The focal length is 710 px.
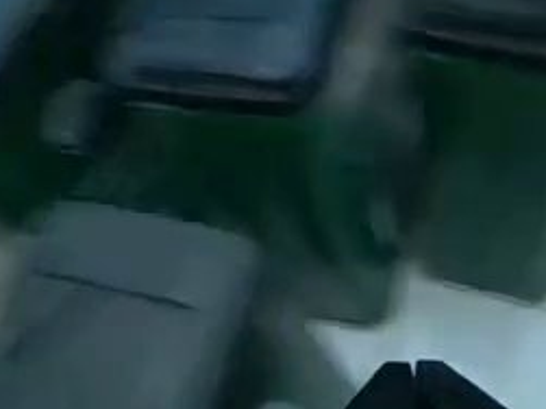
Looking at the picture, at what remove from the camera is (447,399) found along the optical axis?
0.09 meters

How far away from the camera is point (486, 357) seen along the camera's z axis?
14.7 cm

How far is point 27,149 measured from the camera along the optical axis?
11.7 centimetres

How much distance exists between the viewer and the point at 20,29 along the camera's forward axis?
11.1 cm

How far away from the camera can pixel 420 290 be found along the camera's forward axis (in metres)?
0.16

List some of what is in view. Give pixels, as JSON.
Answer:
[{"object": "grey tin", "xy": [112, 340]}]

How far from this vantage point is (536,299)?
0.15 metres

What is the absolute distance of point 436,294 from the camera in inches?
6.14

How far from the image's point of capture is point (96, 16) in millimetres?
120
